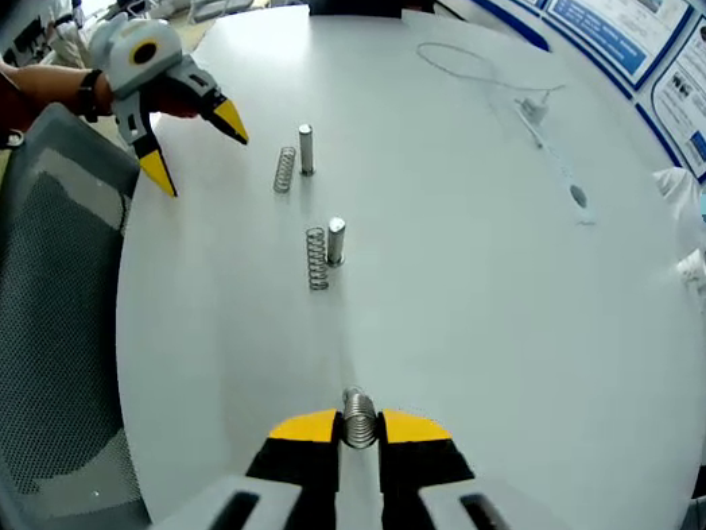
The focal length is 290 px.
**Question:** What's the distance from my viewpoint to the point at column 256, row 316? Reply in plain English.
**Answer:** I'd estimate 0.218 metres.

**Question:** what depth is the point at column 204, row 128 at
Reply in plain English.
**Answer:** Its depth is about 0.294 metres.

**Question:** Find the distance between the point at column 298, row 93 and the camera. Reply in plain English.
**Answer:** I'd say 0.329 metres.

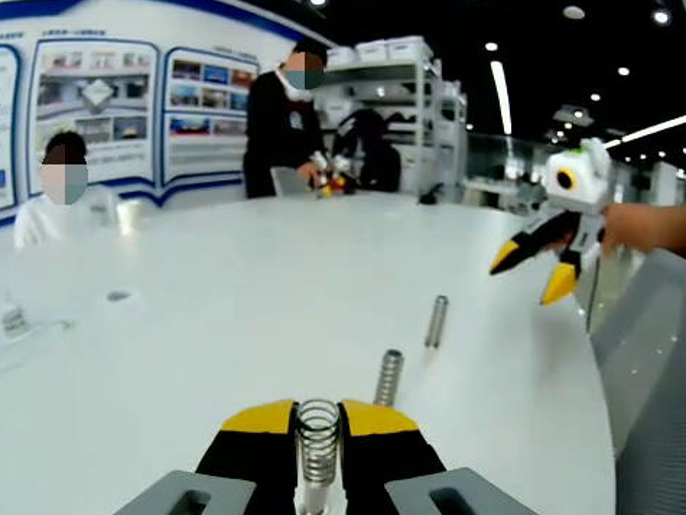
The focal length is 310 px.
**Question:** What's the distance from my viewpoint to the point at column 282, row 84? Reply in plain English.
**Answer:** I'd estimate 1.397 metres.

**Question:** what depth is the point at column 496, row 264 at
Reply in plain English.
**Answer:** Its depth is about 0.304 metres.

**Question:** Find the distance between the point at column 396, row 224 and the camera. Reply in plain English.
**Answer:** I'd say 0.916 metres.

